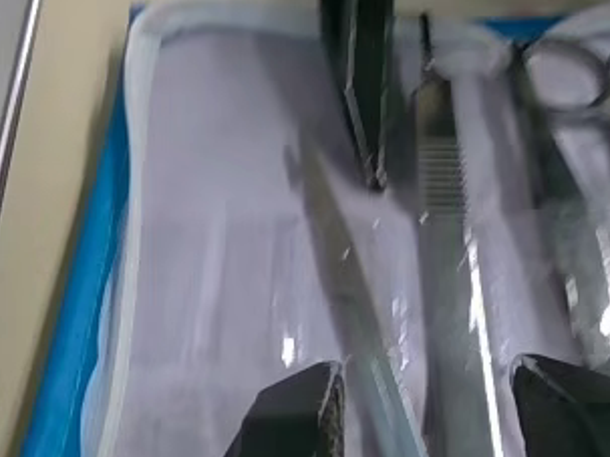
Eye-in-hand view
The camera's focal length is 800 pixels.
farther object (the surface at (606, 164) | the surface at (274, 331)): the surface at (606, 164)
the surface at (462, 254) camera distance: 5.9 inches
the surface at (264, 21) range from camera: 7.5 inches
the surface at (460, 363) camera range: 5.3 inches
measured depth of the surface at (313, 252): 6.0 inches
